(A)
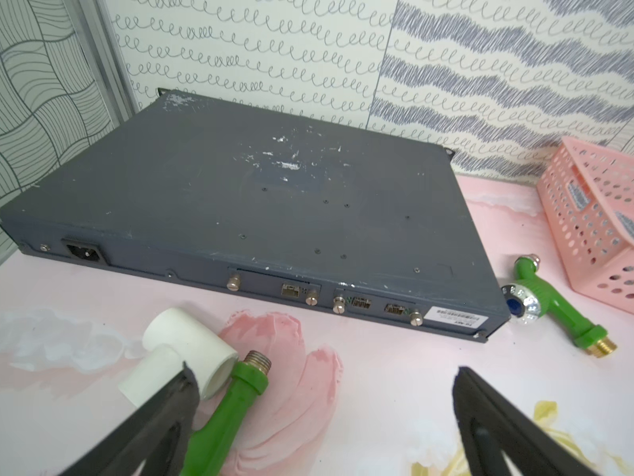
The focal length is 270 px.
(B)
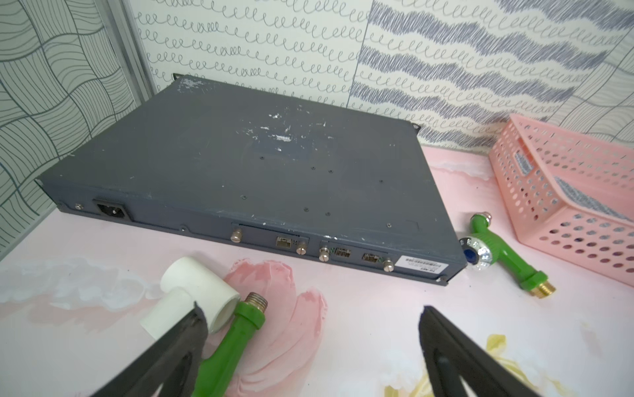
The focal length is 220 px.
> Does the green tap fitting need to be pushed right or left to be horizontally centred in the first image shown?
Left
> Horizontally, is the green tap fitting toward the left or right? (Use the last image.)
Right
